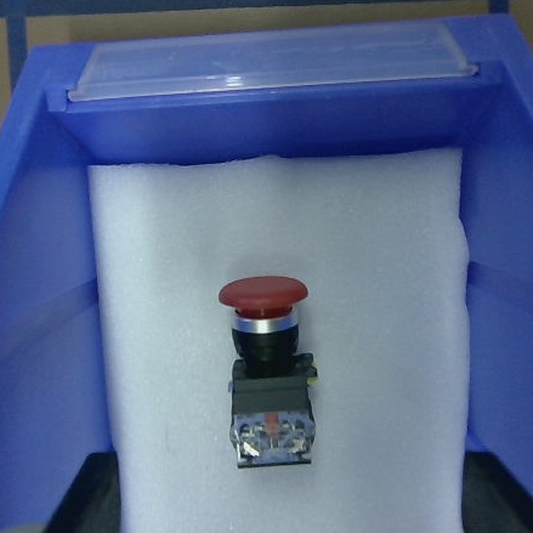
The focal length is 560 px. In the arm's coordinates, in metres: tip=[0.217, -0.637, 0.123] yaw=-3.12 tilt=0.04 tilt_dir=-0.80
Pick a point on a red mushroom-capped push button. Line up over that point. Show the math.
Red mushroom-capped push button: pixel (267, 374)
Where the gripper would land: (287, 381)
Offset right in the image ≈ -0.008 m
Offset up in the image ≈ 0.002 m
Image right, in the arm's axes = (cos(yaw), sin(yaw)) = (cos(-3.12), sin(-3.12)) = (-1.000, -0.022)
Image up, in the arm's axes = (-sin(yaw), cos(yaw)) = (0.022, -1.000)
Move = offset right * image right + offset up * image up = -0.008 * (-1.000, -0.022) + 0.002 * (0.022, -1.000) = (0.008, -0.002) m
Goal = tip + move = (0.217, -0.637) + (0.008, -0.002) = (0.225, -0.639) m
Distance to move = sqrt(0.008^2 + (-0.002)^2) = 0.008 m
Lined up already (within 0.02 m)? 0.008 < 0.02, so yes
